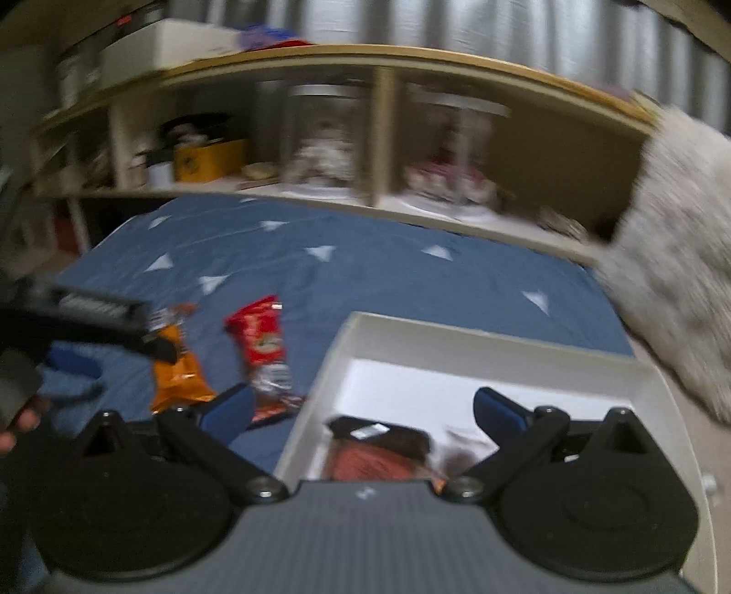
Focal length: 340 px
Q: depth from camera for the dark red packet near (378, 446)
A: Approximately 8.5 in.
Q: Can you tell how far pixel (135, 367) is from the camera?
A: Approximately 11.1 in.
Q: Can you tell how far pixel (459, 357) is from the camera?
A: Approximately 11.6 in.
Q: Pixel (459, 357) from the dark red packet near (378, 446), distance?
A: Approximately 4.7 in.
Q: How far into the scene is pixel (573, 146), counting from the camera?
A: Approximately 23.7 in.
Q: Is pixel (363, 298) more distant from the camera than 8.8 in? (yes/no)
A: Yes.
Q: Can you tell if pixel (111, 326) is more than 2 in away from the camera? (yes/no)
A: Yes.
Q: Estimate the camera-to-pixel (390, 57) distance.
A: Approximately 16.3 in.
